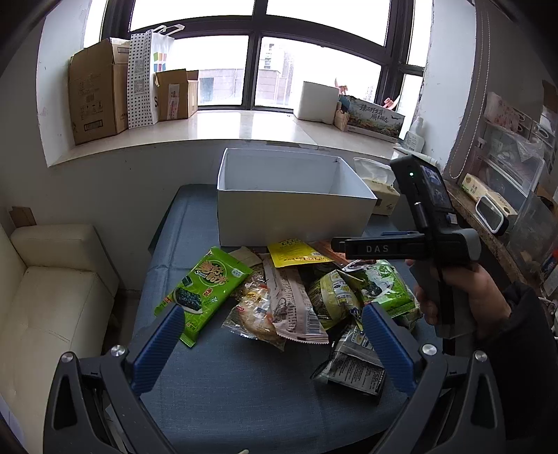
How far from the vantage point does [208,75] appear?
764 millimetres

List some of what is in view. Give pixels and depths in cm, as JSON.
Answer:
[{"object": "white box", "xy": [293, 206], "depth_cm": 35.6}, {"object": "green seaweed pack", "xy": [206, 286], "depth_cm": 29.9}]

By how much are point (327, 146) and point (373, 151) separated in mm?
189

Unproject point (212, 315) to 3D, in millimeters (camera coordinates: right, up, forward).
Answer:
(-88, -101, 277)

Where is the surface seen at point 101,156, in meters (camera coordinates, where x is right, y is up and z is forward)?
(-0.503, 0.248, 0.429)

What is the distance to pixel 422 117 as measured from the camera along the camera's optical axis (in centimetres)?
66.4

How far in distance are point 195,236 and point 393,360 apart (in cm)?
39.9

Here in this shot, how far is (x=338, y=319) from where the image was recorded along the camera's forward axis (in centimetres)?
26.6

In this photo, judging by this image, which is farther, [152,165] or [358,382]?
[152,165]

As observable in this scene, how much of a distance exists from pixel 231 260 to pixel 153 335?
0.842 feet

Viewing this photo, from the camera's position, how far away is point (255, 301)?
278mm

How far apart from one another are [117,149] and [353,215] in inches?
24.54

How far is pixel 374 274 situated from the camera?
307mm

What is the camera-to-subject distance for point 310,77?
835mm

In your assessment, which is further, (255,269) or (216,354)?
(255,269)

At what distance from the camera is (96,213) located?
54.3 cm

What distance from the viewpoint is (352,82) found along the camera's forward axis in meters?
0.857

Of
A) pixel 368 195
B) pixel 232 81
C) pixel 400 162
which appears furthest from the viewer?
pixel 232 81
